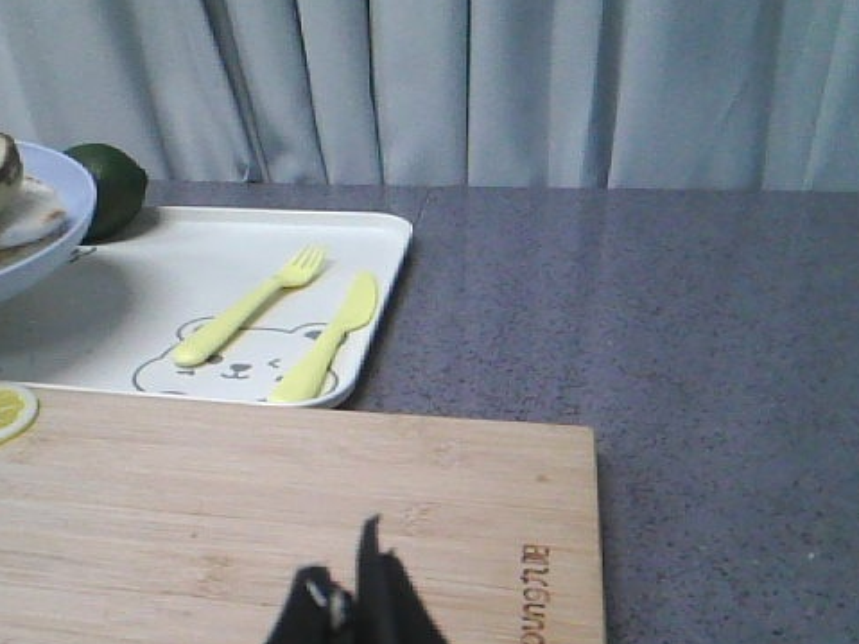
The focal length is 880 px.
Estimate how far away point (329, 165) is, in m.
0.752
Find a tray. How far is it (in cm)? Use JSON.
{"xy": [99, 327], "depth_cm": 54.1}
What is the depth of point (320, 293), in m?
0.565
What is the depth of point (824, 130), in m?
0.642
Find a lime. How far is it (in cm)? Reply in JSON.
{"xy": [119, 176], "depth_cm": 63.9}
